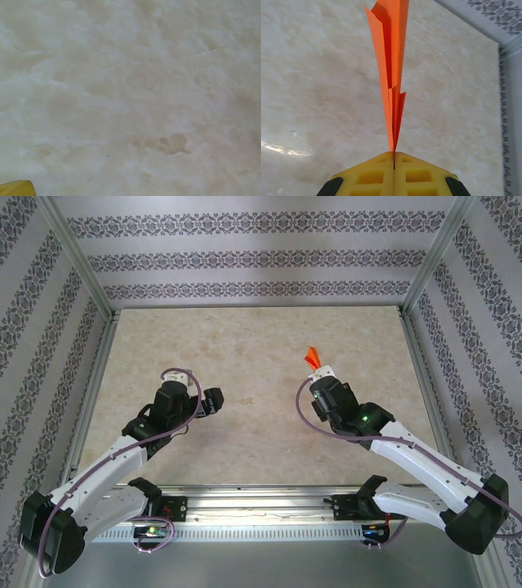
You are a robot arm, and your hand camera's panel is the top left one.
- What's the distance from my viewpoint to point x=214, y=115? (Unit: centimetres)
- 32.8 cm
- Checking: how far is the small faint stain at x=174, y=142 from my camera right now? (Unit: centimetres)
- 28.4 cm
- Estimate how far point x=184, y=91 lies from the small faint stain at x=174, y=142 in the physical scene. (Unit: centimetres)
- 7.8 cm
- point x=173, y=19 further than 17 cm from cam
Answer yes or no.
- yes
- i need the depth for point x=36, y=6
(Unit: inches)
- 11.2 in
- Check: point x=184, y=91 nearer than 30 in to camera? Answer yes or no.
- yes
